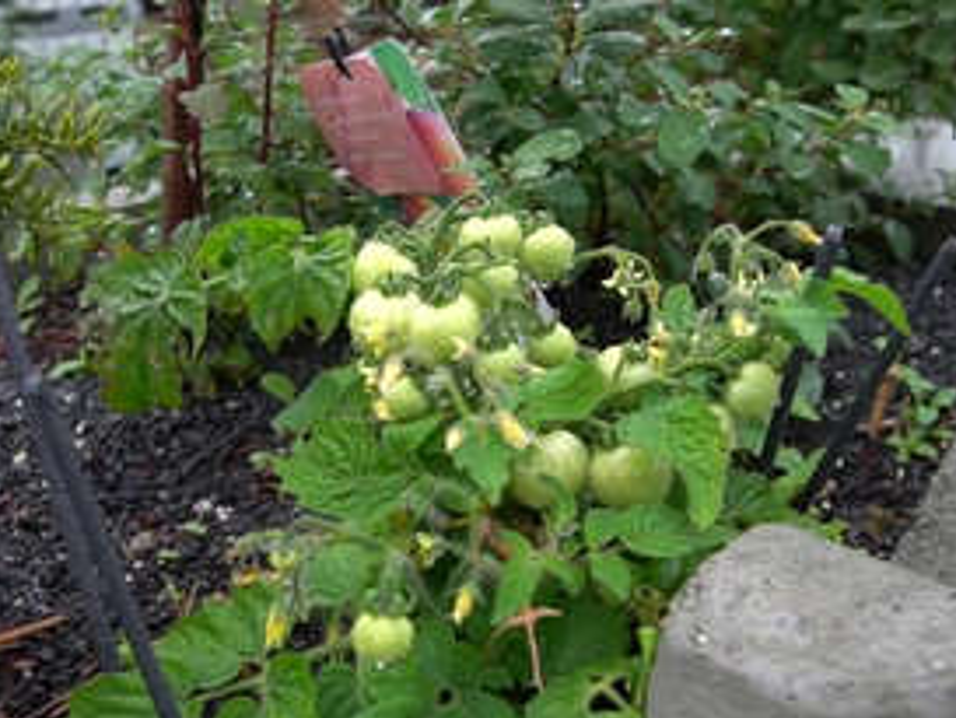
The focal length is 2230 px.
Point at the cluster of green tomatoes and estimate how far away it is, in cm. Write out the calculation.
Location: (495, 355)
Opposite edges: (351, 281), (730, 446)
Apparent size = √((730 - 351)² + (446 - 281)²) = 413 px
True size ≈ 17.2 cm
Distance from the camera = focal length × true size / apparent size = 2230 × 17.2 / 413 = 92.9 cm
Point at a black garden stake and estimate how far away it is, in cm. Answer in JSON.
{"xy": [96, 551], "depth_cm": 85.1}
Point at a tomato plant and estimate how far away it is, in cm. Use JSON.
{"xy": [478, 530], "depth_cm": 90.5}
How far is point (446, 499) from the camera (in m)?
0.92
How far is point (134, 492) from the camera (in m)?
1.30
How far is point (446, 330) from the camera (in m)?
0.91
